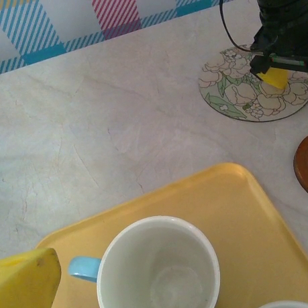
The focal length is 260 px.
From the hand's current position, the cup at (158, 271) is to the left.
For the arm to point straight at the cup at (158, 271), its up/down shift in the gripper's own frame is 14.2 cm down.
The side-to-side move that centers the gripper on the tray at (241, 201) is 6.4 cm right.
